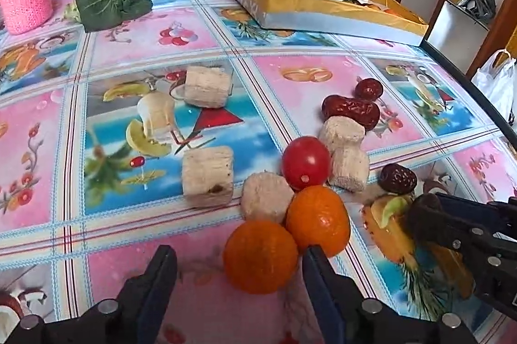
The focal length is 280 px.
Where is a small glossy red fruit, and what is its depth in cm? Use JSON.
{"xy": [306, 158], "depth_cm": 14.6}
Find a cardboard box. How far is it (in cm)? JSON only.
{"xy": [385, 19], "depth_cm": 29.9}
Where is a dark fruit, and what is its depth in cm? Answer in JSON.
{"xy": [398, 179], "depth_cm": 16.1}
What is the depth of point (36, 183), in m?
0.14
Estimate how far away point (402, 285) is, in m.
0.13
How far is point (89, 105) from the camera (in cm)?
18.7
